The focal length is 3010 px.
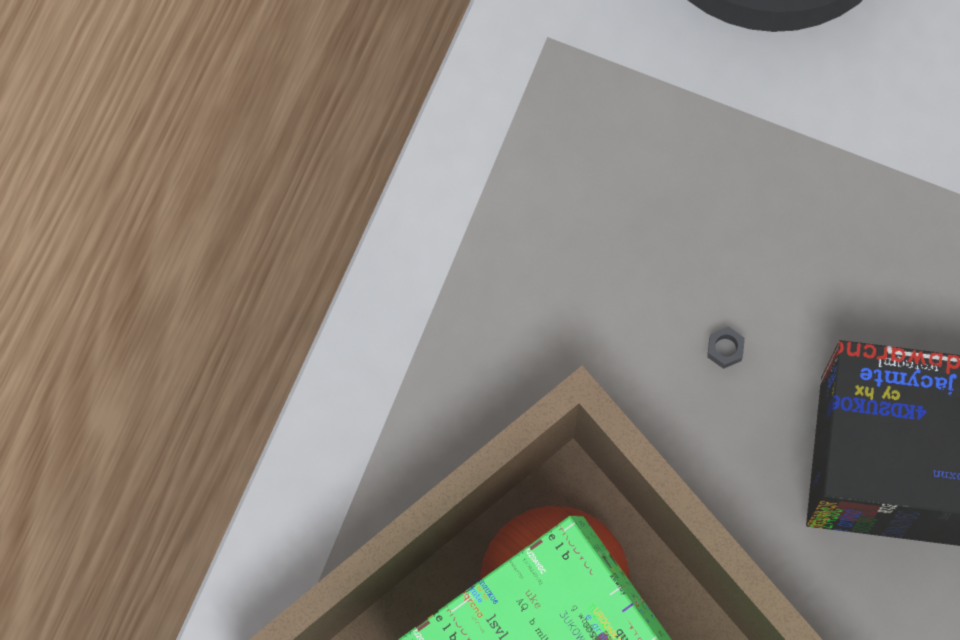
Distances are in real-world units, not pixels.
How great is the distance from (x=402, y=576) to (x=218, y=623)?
0.087 m

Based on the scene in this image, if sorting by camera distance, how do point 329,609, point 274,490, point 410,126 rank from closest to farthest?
point 329,609
point 274,490
point 410,126

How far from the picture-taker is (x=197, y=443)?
7.113 feet

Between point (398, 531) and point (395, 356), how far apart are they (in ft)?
0.403

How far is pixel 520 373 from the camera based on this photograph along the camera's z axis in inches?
55.23

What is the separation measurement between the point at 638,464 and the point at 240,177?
0.951 m

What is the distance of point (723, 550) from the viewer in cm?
130.6

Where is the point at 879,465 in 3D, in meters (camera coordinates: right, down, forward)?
(0.175, 0.064, 1.319)

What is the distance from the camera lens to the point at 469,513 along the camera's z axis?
53.39 inches

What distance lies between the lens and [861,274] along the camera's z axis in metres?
1.416

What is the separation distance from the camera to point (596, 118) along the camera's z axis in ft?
4.706

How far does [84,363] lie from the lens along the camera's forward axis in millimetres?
2183

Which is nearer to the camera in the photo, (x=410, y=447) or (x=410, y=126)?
(x=410, y=447)

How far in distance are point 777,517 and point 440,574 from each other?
0.158m

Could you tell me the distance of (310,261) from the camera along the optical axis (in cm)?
220.3

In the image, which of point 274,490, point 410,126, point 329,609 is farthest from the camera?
point 410,126

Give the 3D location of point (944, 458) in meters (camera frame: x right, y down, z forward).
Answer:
(0.204, 0.061, 1.320)

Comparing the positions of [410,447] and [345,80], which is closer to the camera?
[410,447]

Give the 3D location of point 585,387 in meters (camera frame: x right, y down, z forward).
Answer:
(0.046, 0.030, 1.324)

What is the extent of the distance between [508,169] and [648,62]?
8.6 centimetres

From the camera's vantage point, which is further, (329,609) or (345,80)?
(345,80)

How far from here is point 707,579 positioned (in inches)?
53.25

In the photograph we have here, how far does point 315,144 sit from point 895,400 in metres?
0.964
